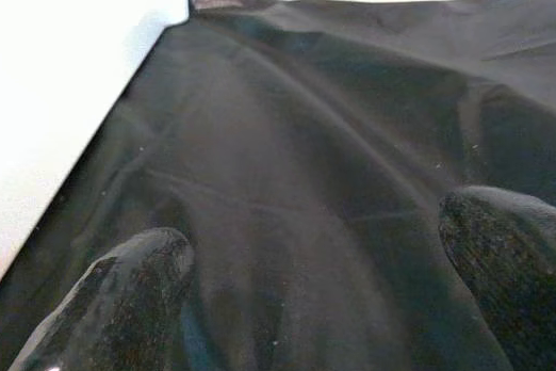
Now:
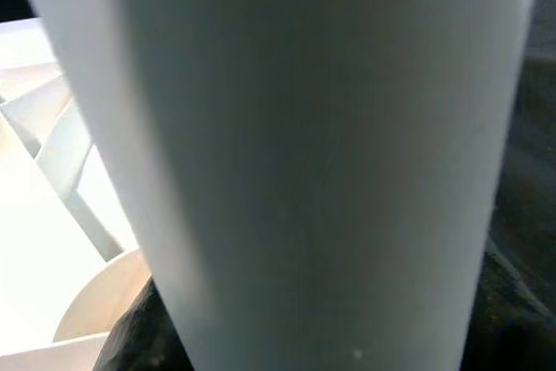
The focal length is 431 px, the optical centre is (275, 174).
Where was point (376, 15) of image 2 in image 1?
out of view
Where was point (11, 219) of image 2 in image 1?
out of view
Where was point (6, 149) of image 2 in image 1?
out of view
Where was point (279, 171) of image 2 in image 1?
out of view
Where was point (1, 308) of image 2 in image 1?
out of view
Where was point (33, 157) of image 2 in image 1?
out of view
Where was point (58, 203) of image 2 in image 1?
out of view
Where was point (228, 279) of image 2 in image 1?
out of view
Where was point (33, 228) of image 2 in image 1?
out of view
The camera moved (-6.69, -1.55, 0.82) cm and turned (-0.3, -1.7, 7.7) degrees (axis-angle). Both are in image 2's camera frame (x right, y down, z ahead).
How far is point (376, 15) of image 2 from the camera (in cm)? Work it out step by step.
In image 1: out of view, so can't triangulate
Depth by eye ≈ 4.1 cm
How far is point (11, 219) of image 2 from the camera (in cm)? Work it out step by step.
In image 1: out of view, so can't triangulate
Depth by eye ≈ 22.9 cm
